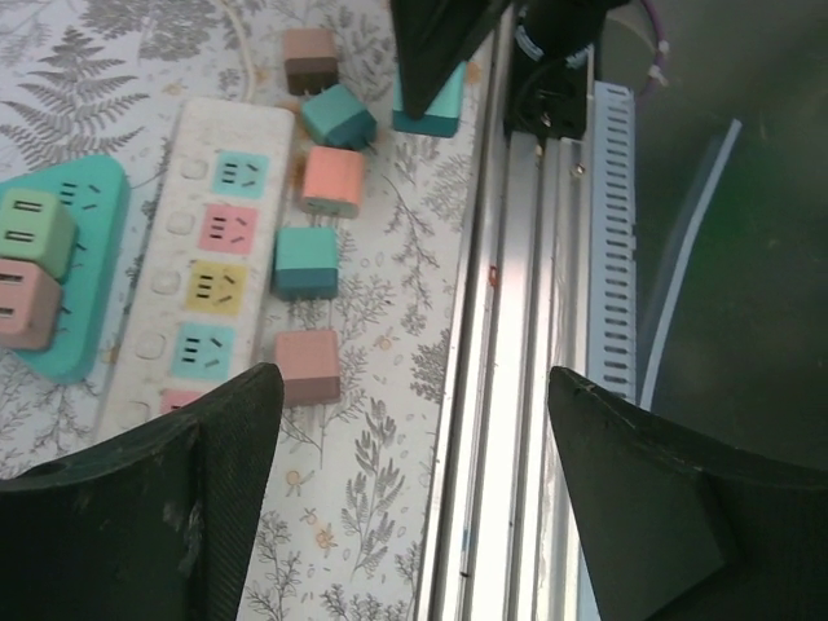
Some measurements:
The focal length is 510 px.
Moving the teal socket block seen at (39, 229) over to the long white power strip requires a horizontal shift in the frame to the right.
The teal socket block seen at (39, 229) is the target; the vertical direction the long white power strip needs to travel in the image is up.
